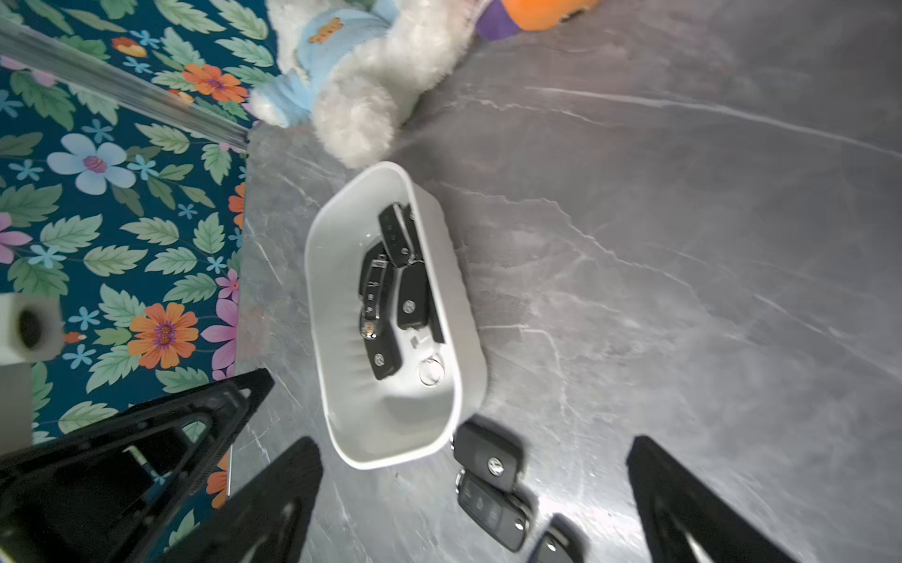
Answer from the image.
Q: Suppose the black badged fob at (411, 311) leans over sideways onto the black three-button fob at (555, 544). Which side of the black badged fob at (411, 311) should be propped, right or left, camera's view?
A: Right
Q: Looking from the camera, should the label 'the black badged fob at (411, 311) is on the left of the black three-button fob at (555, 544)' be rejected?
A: No
